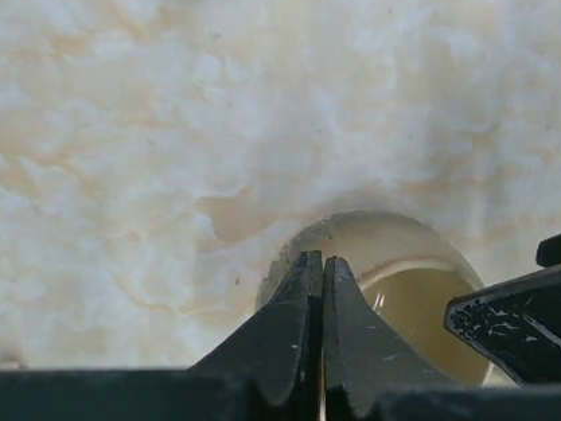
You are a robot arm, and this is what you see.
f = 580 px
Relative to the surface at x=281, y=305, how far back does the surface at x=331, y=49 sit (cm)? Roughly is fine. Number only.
21
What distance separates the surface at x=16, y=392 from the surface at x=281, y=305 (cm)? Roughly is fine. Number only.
7
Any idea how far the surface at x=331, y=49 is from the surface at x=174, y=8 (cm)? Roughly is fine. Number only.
9
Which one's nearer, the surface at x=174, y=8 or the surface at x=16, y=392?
surface at x=16, y=392
